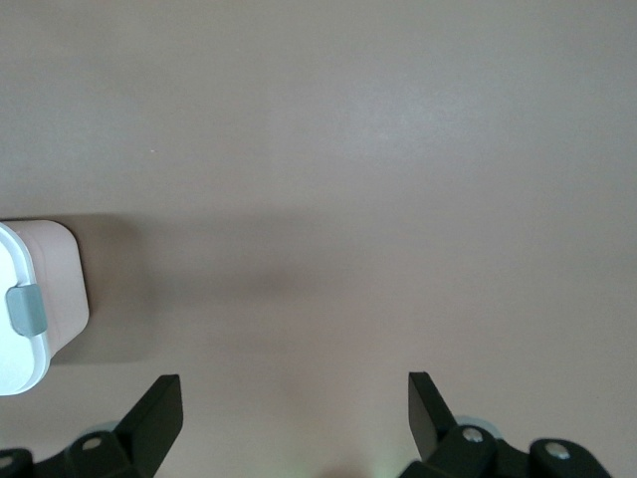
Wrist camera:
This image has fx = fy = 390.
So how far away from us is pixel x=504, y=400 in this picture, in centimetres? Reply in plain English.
Around 63.7 cm.

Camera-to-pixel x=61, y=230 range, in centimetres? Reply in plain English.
57.6 cm.

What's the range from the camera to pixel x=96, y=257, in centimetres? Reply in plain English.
About 61.6 cm from the camera.

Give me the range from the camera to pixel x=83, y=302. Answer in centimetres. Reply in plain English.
Around 60.2 cm.

